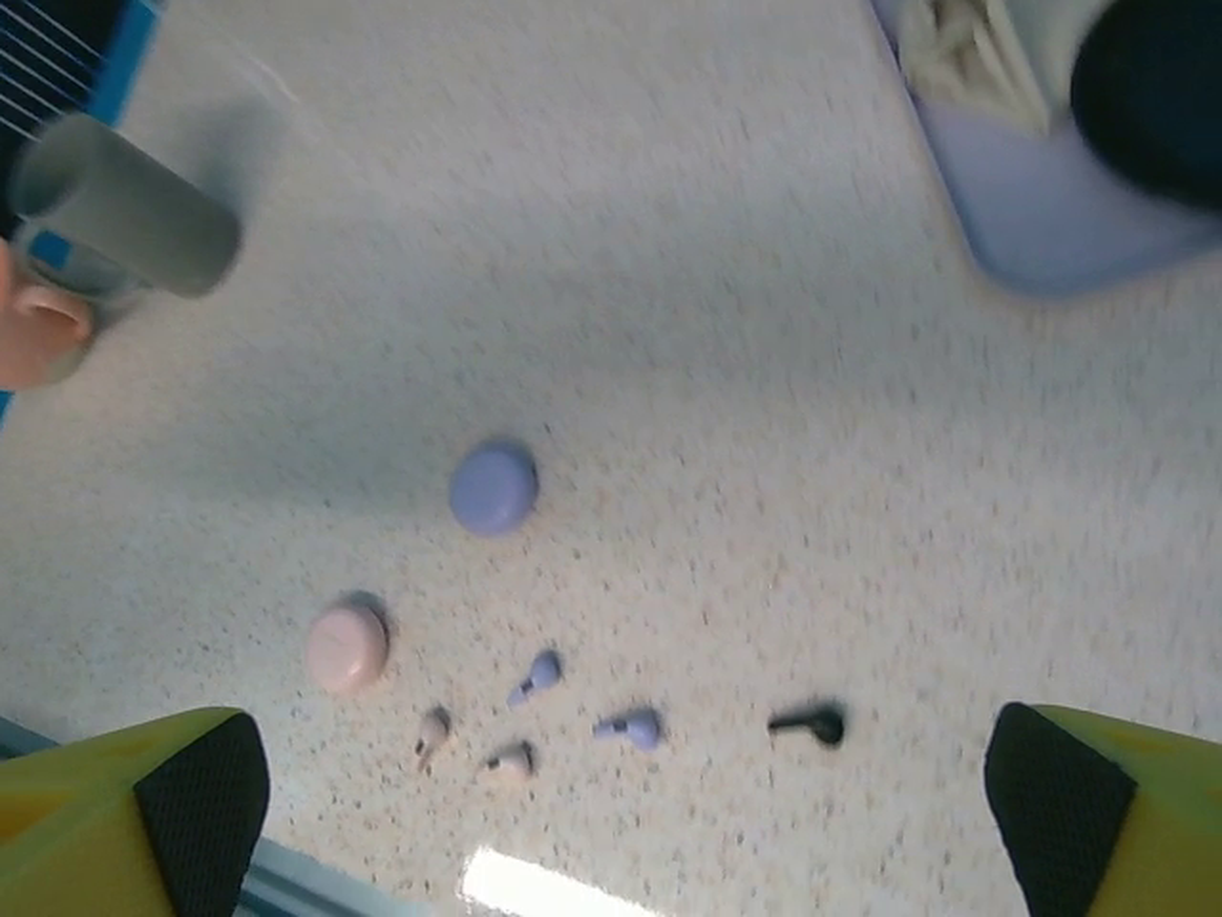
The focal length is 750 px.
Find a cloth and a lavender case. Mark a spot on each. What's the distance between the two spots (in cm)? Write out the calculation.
Cloth: pixel (974, 48), depth ~ 34.7 cm
Lavender case: pixel (497, 486), depth ~ 39.6 cm
Offset across the image ~ 31.0 cm
Depth offset = 39.6 - 34.7 = 4.9 cm
Total distance = sqrt(offset across the image**2 + depth offset**2) = sqrt(31.0**2 + 4.9**2) = 31.4 cm
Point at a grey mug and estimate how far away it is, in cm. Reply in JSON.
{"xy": [125, 201], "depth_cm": 48.1}
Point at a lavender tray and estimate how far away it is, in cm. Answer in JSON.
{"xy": [1032, 230], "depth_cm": 34.1}
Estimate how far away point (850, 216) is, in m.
0.381
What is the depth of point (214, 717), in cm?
8.5
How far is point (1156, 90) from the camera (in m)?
0.325
